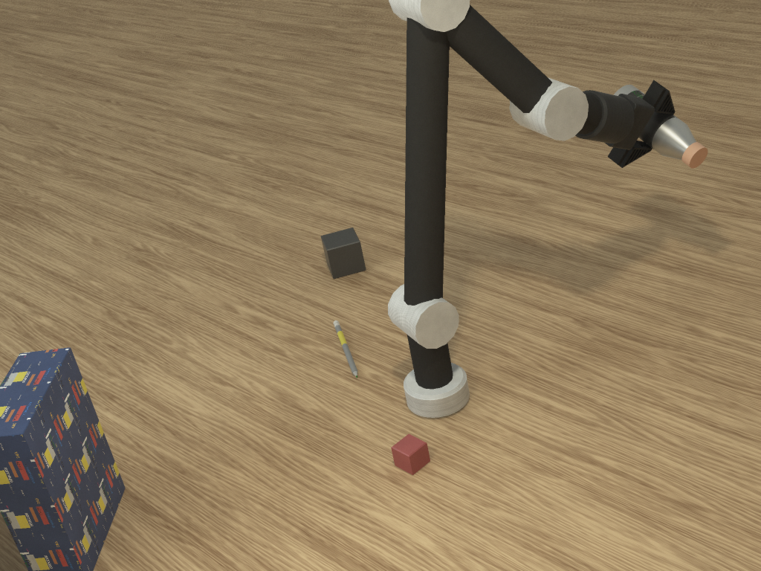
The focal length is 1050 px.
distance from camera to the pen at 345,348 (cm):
145
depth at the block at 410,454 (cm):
119
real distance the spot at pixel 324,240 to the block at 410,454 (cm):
53
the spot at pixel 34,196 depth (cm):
214
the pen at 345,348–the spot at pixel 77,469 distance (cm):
42
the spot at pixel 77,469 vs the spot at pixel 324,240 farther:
spot at pixel 324,240
